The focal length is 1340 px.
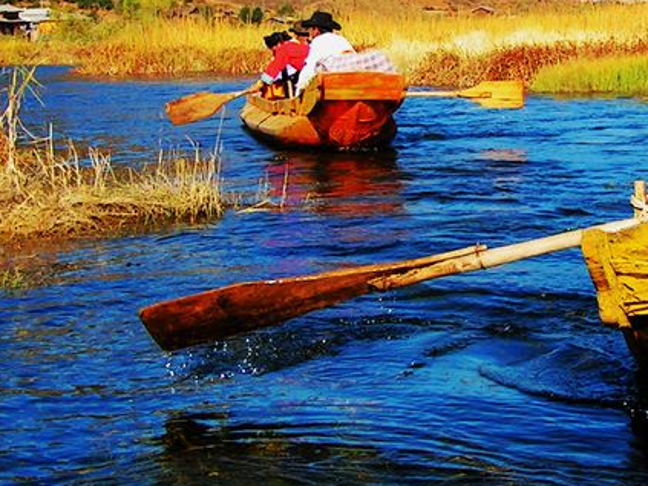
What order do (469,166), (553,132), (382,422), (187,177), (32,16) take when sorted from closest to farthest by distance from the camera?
(382,422) < (187,177) < (469,166) < (553,132) < (32,16)

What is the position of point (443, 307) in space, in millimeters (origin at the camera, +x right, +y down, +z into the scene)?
(760, 410, 8512)

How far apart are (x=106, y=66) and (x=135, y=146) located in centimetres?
1767

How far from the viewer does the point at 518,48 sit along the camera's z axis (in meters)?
26.3

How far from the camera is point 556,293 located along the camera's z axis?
28.6ft

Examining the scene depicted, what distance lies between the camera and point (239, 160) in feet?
55.1

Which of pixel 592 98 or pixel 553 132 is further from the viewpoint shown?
pixel 592 98

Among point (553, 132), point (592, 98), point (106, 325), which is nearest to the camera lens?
point (106, 325)

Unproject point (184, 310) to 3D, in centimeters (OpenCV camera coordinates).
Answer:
(-63, 31, 629)

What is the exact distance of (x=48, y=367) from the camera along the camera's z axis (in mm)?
7328

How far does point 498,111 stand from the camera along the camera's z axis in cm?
2154

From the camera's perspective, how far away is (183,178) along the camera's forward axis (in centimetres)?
1253

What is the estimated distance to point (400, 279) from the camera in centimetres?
613

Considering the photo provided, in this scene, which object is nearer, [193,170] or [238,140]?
[193,170]

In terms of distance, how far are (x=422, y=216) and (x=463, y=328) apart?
3.95 meters

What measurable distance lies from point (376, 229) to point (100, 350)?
4067 mm

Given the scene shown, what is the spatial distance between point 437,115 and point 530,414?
15834mm

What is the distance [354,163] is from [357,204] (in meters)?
3.11

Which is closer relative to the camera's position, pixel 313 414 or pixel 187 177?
pixel 313 414

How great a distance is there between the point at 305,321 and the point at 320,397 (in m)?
1.61

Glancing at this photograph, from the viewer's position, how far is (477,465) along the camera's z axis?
5.59 meters

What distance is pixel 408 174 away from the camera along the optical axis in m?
14.9

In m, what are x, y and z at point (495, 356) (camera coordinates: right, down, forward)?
(0.94, 0.63, 7.36)
